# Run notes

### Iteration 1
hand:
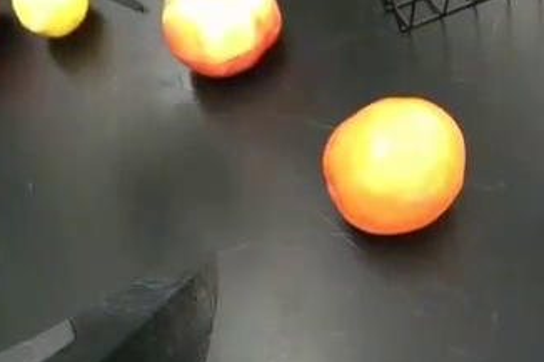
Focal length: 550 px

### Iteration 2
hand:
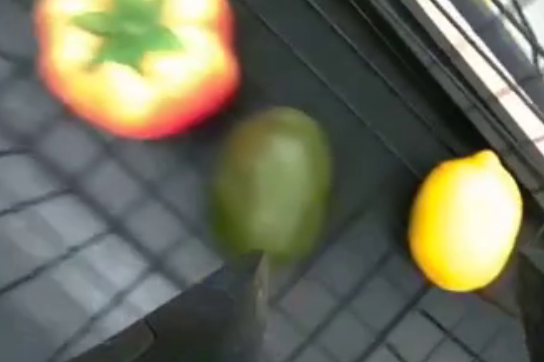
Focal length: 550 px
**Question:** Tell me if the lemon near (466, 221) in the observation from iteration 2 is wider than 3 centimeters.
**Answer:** Yes

